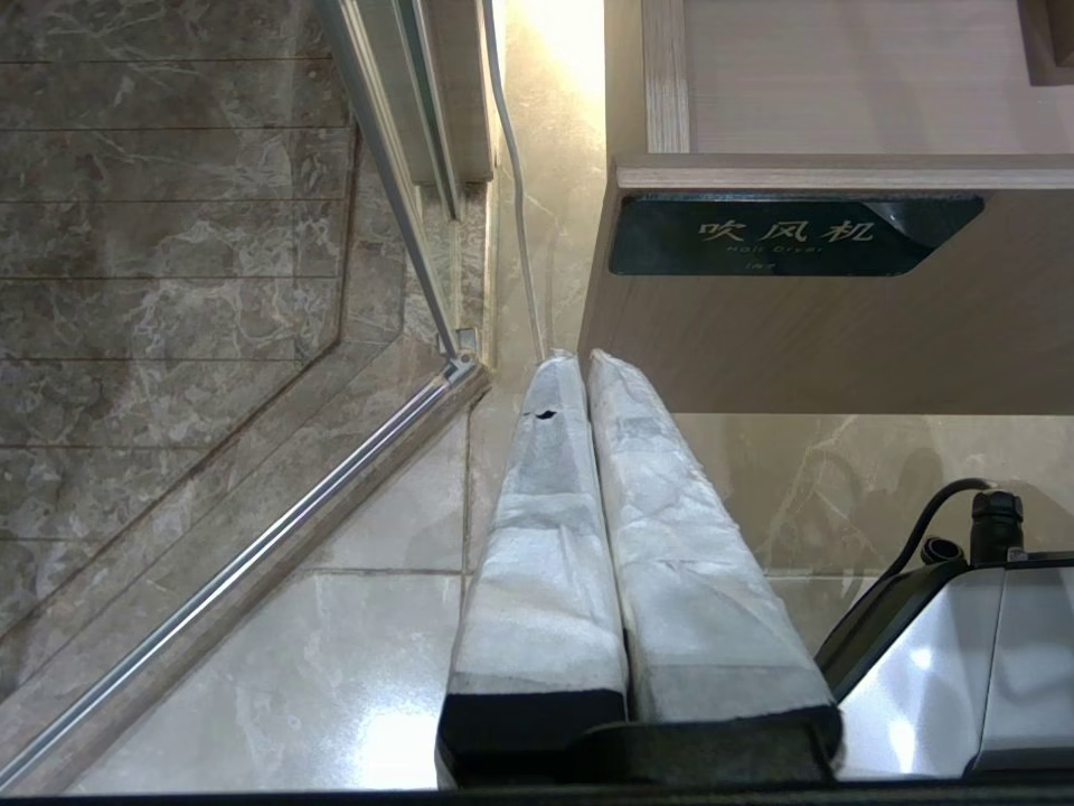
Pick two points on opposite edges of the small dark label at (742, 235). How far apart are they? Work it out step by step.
Physical span ~ 9.7 cm
Edges: (614, 235), (953, 235)
Span in the image = 953 - 614 = 339 px
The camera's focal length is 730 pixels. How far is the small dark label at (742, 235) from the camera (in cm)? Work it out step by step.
Depth = focal length * physical span / span in the image = 730 * 9.7 / 339 = 20.9 cm
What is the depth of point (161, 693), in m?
0.540
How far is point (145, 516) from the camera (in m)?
0.563
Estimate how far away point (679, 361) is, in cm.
29.8
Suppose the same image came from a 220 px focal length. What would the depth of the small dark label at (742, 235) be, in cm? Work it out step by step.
Depth = focal length * physical span / span in the image = 220 * 9.7 / 339 = 6.3 cm
